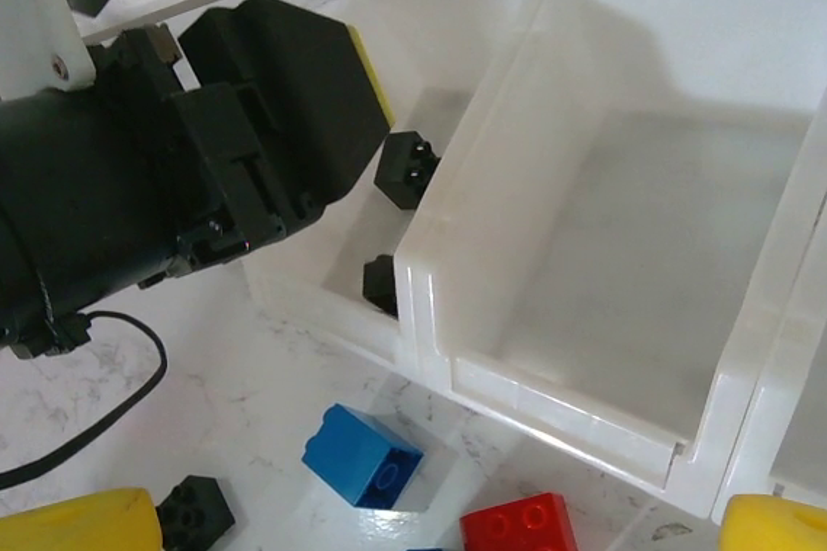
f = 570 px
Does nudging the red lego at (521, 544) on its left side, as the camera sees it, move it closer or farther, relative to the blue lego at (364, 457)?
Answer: farther
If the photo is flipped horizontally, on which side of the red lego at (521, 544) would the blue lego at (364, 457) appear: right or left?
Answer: right
